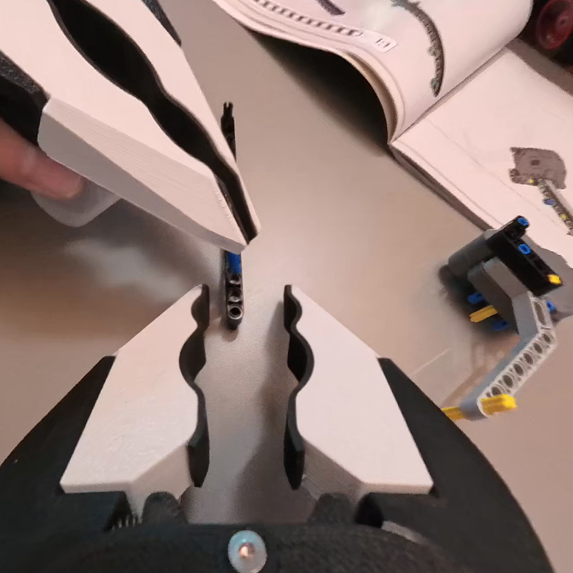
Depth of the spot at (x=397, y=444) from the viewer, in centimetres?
About 7.0 cm.
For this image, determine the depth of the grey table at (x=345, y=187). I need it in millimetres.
About 196 mm.
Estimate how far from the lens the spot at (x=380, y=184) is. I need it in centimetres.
About 20.2 cm.
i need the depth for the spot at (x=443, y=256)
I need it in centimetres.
About 19.1 cm.
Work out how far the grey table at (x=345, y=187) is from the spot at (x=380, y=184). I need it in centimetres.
About 2.1 cm.
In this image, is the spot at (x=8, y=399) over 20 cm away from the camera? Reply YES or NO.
NO.
